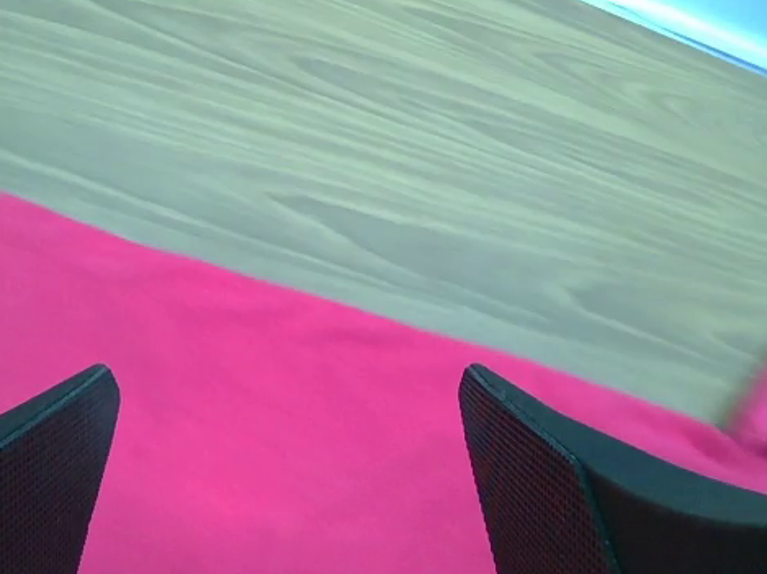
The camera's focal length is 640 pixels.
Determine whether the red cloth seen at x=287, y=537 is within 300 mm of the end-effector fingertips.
yep
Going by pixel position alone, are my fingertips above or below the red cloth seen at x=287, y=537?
above
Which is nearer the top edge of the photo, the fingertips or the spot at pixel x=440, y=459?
the fingertips
